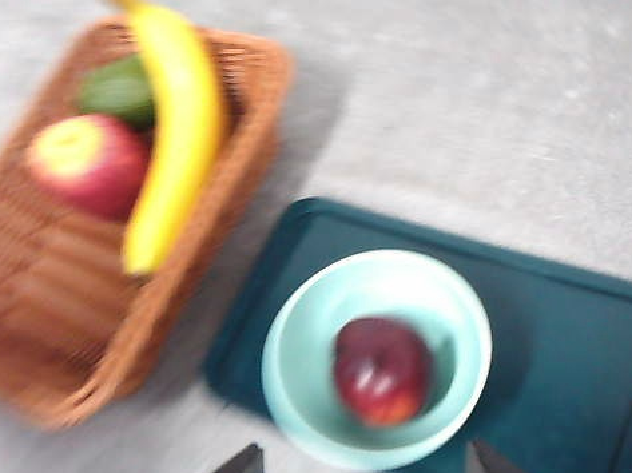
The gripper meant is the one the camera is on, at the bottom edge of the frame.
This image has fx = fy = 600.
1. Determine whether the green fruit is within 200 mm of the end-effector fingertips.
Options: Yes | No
No
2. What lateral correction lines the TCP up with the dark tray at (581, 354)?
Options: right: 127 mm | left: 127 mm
right: 127 mm
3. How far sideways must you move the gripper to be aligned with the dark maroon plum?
right: 10 mm
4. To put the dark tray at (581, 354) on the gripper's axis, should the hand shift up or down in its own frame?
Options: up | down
down
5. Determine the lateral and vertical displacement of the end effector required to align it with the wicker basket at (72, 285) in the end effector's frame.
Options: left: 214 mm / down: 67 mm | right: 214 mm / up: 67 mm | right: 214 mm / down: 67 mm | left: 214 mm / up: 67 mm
left: 214 mm / down: 67 mm
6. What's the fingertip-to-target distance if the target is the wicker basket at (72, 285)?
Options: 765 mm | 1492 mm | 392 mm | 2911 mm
392 mm
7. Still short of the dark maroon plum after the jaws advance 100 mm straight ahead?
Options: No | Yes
Yes
